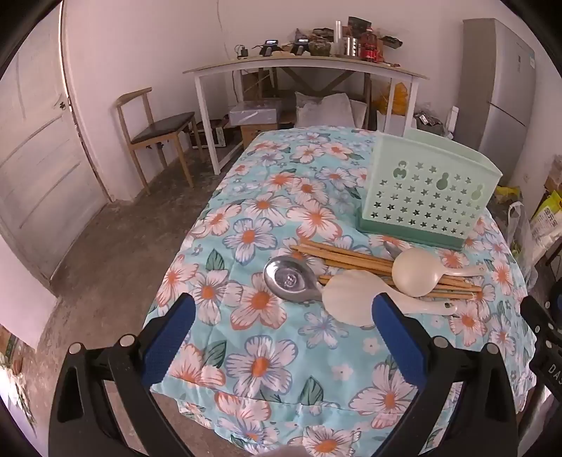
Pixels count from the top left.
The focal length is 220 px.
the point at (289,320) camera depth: 20.3 centimetres
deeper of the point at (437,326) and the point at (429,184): the point at (429,184)
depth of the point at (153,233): 100.8 centimetres
